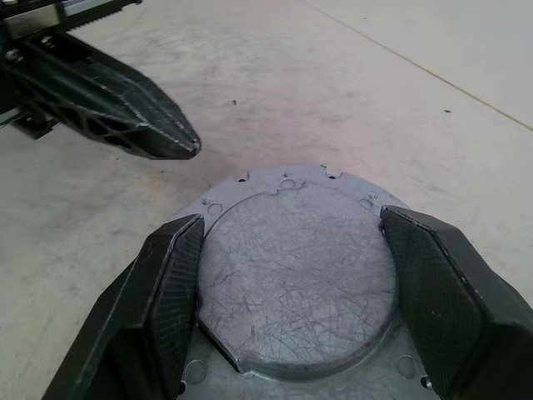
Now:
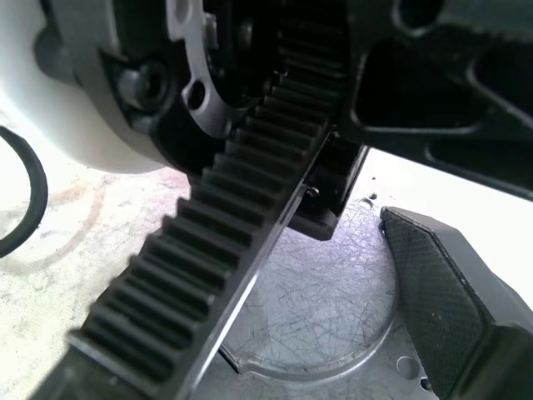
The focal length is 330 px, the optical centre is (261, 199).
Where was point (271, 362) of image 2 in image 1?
moved
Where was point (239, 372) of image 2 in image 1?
moved
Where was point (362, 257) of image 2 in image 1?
moved
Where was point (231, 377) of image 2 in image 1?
moved
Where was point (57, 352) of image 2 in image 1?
hidden
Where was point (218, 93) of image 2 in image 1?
moved
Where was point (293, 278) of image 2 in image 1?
moved
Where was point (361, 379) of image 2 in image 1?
moved
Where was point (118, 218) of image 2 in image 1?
hidden
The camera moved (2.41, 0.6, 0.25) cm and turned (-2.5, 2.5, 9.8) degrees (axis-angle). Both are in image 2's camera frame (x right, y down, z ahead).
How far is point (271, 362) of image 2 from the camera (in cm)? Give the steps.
Same point in image 1: it moved, so can't triangulate
Depth: about 8.4 cm
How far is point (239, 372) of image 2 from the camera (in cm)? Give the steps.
Same point in image 1: it moved, so can't triangulate
Depth: about 8.3 cm
